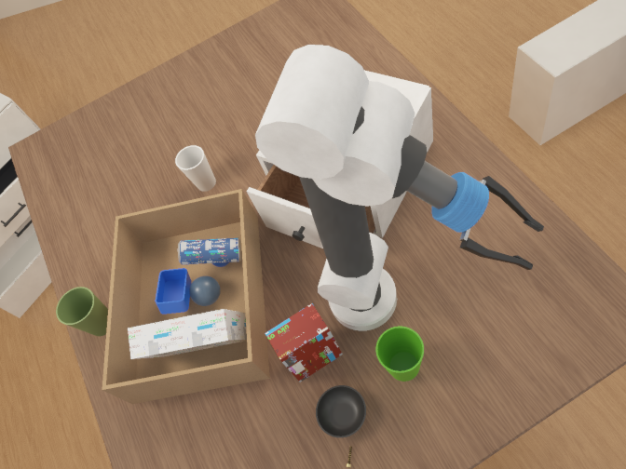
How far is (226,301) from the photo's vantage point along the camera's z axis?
4.161 ft

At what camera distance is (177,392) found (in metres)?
1.17

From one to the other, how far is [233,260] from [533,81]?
1.55 m

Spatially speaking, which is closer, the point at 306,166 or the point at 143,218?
the point at 306,166

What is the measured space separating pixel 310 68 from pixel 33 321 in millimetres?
2284

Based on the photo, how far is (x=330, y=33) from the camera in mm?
1631

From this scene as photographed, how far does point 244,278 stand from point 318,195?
1.389 ft

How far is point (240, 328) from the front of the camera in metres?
1.16

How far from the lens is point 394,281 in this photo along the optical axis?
1208 millimetres

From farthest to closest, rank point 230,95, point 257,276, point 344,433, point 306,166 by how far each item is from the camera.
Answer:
point 230,95, point 257,276, point 344,433, point 306,166

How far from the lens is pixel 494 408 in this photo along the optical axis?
3.412ft

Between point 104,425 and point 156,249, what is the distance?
41.2cm

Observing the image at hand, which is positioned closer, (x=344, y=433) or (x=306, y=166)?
(x=306, y=166)

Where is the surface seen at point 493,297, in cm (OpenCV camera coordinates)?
(37.0, 12.9, 114.4)

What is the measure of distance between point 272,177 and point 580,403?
135.5 centimetres

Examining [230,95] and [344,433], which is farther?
[230,95]

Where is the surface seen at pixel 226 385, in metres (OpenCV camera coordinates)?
(-0.177, 0.312, 1.169)

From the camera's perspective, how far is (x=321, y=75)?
0.65m

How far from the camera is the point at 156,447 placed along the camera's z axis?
1142 millimetres

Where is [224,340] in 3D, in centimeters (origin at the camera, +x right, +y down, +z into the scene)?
(-16.7, 19.9, 106.5)

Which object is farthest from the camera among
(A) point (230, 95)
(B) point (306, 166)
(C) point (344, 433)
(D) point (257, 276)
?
(A) point (230, 95)

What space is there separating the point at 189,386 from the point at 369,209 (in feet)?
1.69

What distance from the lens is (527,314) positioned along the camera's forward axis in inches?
43.77
